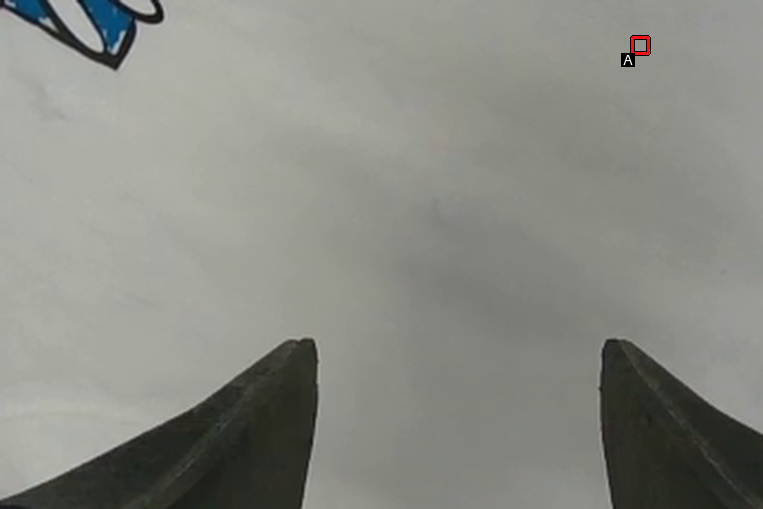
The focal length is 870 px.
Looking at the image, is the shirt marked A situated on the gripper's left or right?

Right

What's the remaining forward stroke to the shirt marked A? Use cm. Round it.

Approx. 7 cm

